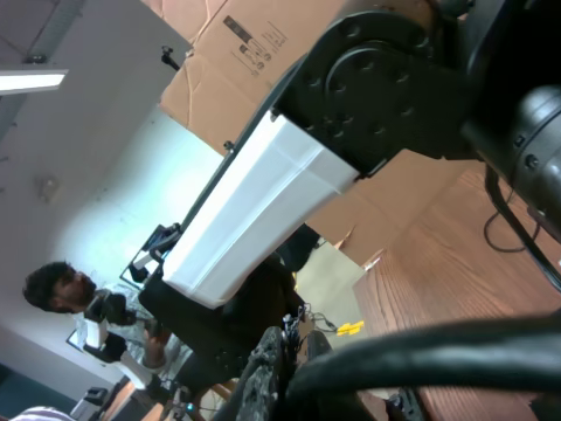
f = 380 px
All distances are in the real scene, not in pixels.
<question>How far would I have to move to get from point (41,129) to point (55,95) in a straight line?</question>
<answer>about 35.1 cm</answer>
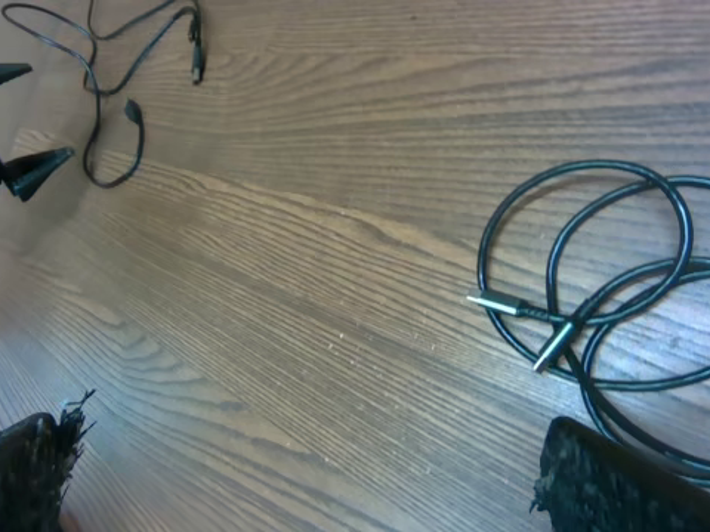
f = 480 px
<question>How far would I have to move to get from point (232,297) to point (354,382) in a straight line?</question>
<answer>about 13.2 cm</answer>
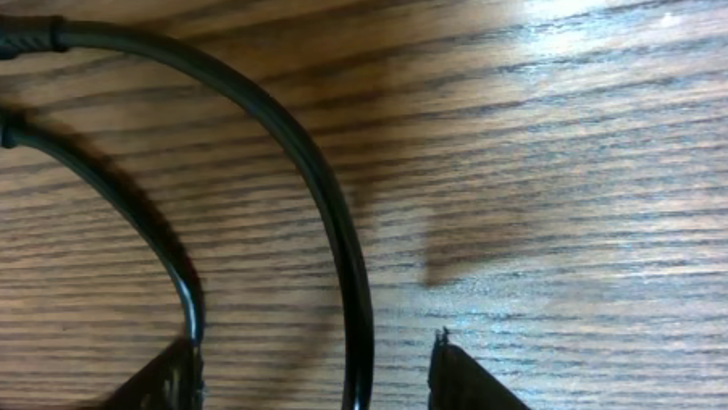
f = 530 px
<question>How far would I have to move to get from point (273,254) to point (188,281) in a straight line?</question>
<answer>about 2.2 cm</answer>
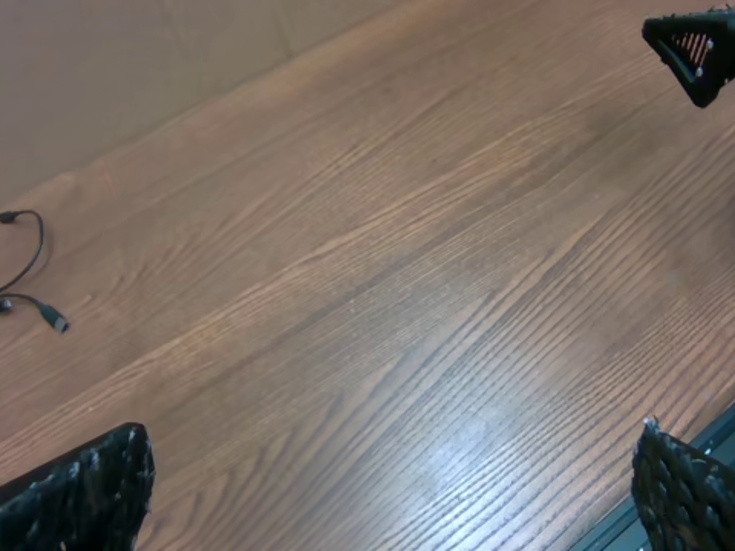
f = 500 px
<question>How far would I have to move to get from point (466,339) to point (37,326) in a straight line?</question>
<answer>about 47.1 cm</answer>
